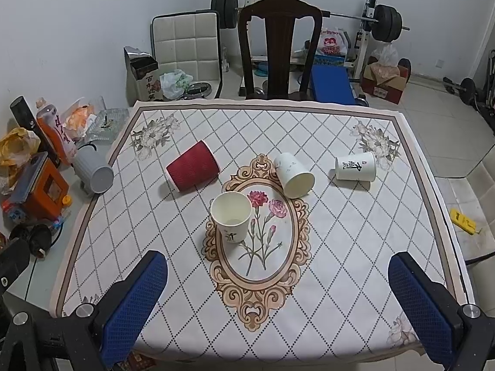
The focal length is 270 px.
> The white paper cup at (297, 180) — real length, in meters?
0.104
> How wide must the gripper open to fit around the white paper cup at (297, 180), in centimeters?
6.3
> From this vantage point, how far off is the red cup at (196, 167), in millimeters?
557
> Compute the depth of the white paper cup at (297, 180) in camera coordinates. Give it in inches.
21.8
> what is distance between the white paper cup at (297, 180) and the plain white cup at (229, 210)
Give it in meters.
0.156
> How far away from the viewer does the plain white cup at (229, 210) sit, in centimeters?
48.1
